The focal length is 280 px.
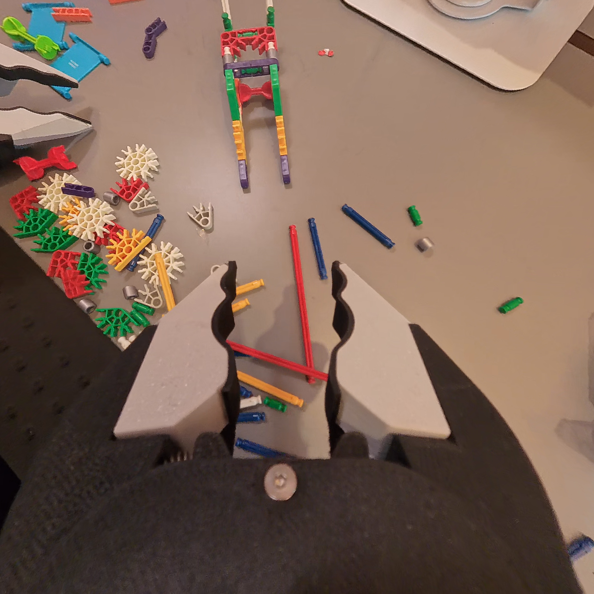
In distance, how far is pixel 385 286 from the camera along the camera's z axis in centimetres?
23.4

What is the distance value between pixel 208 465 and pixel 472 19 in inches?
17.05

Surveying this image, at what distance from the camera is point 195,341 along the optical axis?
8.3 centimetres

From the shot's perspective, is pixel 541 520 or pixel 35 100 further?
pixel 35 100

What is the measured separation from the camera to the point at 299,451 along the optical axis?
0.208 m

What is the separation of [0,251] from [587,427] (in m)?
0.476

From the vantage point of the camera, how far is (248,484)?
0.162ft

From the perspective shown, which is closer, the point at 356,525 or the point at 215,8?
the point at 356,525

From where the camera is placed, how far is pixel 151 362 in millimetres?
75

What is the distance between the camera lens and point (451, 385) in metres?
0.075

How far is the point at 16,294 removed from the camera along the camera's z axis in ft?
0.672

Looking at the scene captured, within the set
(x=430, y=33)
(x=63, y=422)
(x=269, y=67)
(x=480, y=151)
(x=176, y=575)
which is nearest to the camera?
(x=176, y=575)

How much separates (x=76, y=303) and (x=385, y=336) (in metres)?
0.250

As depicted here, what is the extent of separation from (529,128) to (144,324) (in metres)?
0.385

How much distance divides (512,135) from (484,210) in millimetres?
83

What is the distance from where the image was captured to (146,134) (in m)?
0.256

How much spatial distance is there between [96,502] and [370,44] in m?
0.390

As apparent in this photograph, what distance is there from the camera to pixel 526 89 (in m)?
0.272

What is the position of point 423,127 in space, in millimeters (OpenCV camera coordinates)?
(118, -160, 263)

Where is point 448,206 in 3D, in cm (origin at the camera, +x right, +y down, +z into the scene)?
(13.2, -8.0, 24.8)

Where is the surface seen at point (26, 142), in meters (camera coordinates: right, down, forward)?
(-0.227, -0.130, 0.219)

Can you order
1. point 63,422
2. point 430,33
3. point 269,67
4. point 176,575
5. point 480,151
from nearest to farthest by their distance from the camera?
point 176,575, point 63,422, point 269,67, point 480,151, point 430,33

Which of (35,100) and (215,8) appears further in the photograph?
(215,8)
